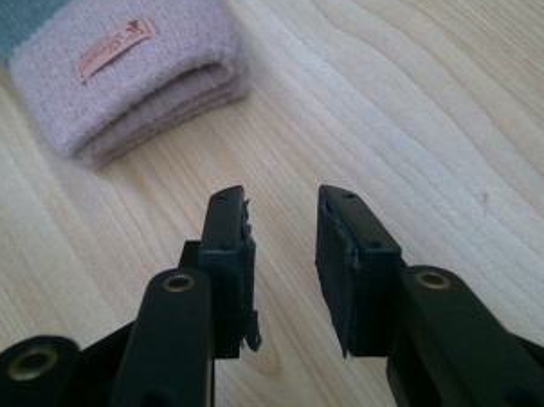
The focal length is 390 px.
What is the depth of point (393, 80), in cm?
16.4
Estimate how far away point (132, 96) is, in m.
0.134
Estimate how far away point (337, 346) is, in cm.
14.4
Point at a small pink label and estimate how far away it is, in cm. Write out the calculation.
Location: (137, 29)
Edges: (76, 72), (150, 21)
Span in pixels = √((150 − 76)² + (72 − 21)²) = 90 px
Physical span ≈ 3.2 cm
Distance from the camera = focal length × physical span / span in pixels = 390 × 3.2 / 90 = 13.9 cm
